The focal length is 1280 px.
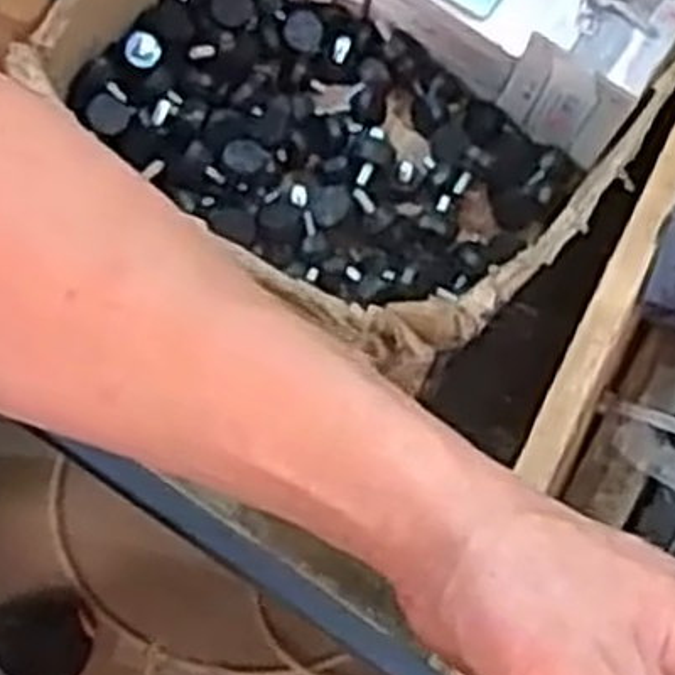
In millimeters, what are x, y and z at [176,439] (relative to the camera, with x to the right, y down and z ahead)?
(-51, 32, 407)

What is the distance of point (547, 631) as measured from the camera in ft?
1.200

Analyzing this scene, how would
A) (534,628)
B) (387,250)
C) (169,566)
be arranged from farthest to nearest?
1. (169,566)
2. (387,250)
3. (534,628)

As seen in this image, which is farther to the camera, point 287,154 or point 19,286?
point 287,154

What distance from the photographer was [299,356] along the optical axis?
391mm

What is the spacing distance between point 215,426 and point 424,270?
435mm

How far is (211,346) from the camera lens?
1.276ft

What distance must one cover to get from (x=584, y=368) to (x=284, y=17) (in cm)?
35.5

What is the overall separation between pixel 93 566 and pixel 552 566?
1134 mm

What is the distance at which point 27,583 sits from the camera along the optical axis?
1419 mm

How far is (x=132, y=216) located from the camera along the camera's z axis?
391mm

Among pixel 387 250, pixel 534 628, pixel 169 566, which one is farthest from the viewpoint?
pixel 169 566

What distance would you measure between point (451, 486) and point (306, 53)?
558mm

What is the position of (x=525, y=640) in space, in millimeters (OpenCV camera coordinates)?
(54, 86, 366)

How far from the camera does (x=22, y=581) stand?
4.653 feet

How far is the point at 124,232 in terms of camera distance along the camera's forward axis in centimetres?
38.6

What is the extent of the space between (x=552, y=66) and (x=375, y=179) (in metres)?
0.135

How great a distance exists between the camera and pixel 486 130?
893 mm

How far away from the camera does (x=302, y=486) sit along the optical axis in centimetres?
40.1

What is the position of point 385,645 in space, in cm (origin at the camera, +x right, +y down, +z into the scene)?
(2.2, 14.1, 58.8)

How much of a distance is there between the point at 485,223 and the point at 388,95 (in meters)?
0.113
